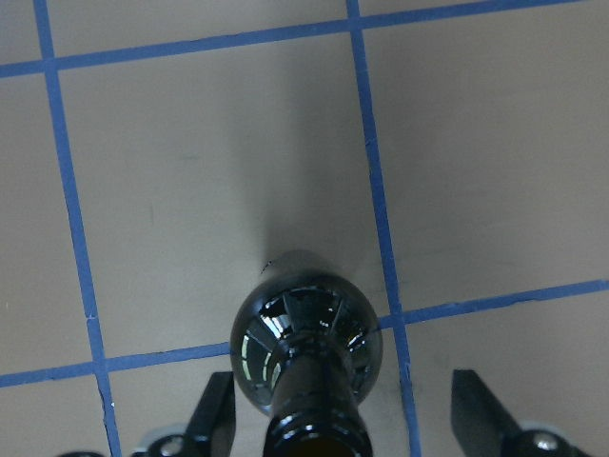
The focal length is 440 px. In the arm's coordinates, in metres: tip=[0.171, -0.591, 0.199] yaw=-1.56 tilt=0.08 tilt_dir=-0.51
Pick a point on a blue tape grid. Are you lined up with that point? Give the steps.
Blue tape grid: pixel (356, 23)
Where the gripper would land: (341, 388)
Error right in the picture ≈ 0.036 m
Error up in the picture ≈ 0.216 m
Picture right, in the arm's axes = (cos(yaw), sin(yaw)) = (cos(-1.56), sin(-1.56)) = (0.011, -1.000)
Picture up, in the arm's axes = (-sin(yaw), cos(yaw)) = (1.000, 0.011)
Move = error right × picture right + error up × picture up = 0.036 × (0.011, -1.000) + 0.216 × (1.000, 0.011) = (0.216, -0.034) m
New position = tip + move = (0.171, -0.591) + (0.216, -0.034) = (0.387, -0.625) m
Distance to move = √(0.216² + (-0.034)²) = 0.219 m
Lined up (within 0.02 m)? 0.219 ≥ 0.02, so no
